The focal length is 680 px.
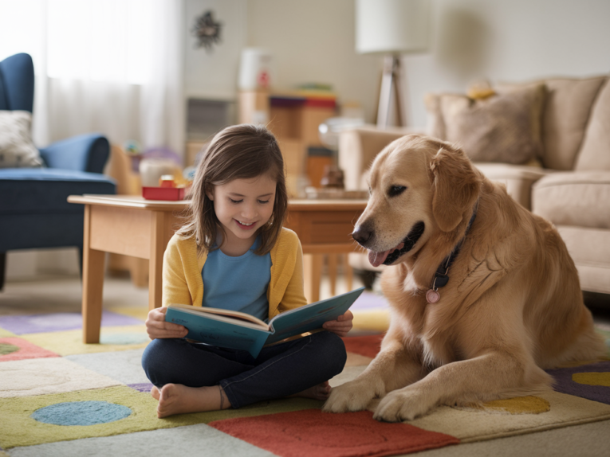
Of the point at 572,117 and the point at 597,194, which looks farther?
the point at 572,117

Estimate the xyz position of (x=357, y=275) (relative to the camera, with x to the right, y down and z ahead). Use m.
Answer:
(0.31, 0.27, 3.97)

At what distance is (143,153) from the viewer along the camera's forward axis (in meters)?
4.43

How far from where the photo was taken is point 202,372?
144 cm

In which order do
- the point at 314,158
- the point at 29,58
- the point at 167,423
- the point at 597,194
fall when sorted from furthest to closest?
1. the point at 314,158
2. the point at 29,58
3. the point at 597,194
4. the point at 167,423

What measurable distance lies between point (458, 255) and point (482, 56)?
3.54m

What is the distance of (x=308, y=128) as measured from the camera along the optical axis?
5.18 m

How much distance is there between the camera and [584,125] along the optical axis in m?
3.70

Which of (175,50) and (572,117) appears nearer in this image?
(572,117)

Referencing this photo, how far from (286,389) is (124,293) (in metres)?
2.17

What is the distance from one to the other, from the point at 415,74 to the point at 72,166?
3.09 metres

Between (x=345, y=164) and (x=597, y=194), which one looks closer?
(x=597, y=194)

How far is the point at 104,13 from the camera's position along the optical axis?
4.31 metres

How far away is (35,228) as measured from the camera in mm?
2853

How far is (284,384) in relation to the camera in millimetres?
1467

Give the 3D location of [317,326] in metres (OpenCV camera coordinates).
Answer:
(0.03, 0.22, 1.50)

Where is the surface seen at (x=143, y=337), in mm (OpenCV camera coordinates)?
(-549, 370, 2307)

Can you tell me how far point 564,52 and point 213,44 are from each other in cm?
241

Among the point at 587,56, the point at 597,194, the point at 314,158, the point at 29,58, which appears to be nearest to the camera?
the point at 597,194

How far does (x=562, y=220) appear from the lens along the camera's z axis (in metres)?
2.88

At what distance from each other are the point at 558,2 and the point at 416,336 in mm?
3409

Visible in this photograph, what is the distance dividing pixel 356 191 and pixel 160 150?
2245mm

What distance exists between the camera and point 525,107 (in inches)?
147
